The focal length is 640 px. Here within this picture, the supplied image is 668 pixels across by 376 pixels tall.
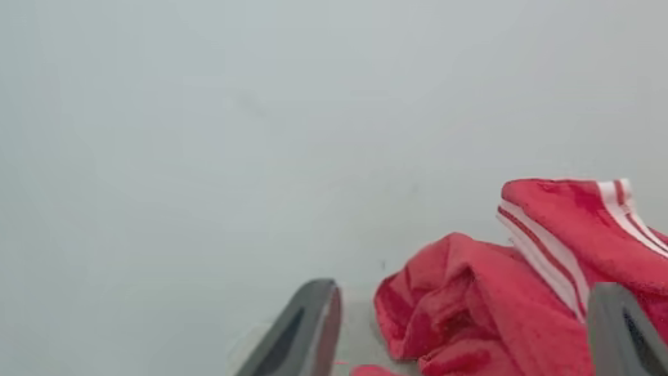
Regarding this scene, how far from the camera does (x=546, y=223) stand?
0.953ft

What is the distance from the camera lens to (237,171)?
67.6 cm

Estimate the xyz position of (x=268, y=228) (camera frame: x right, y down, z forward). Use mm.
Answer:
(-68, 44, 700)

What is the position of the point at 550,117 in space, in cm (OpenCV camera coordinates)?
(24.0, -8.1, 69.0)

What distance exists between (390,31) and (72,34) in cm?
28.0

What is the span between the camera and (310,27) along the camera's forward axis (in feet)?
2.09

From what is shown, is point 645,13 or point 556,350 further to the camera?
point 645,13

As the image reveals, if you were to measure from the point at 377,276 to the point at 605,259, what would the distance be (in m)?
0.49

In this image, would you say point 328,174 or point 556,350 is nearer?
point 556,350

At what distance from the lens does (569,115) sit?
69.0 cm

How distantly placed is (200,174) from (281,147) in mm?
83

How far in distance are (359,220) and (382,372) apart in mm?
392

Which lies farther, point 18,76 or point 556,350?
point 18,76

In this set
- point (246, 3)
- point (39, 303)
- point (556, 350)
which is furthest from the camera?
point (39, 303)

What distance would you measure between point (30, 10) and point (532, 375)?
0.54 metres

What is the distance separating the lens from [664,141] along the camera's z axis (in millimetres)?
711

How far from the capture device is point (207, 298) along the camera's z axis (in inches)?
28.34

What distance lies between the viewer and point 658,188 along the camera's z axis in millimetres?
733

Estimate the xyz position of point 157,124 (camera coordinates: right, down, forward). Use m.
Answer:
(-0.162, -0.058, 0.652)

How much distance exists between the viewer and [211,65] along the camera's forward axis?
2.096ft

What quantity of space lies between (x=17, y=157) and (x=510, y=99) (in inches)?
18.91

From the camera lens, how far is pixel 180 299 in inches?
28.20

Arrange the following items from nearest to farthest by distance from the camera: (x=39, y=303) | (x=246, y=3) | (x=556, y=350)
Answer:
1. (x=556, y=350)
2. (x=246, y=3)
3. (x=39, y=303)
